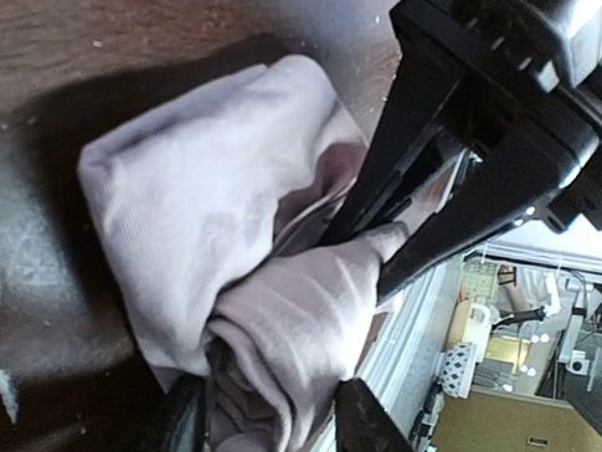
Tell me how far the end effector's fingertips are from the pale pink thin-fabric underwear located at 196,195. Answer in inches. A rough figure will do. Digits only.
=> 2
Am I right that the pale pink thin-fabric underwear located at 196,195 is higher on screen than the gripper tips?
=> yes
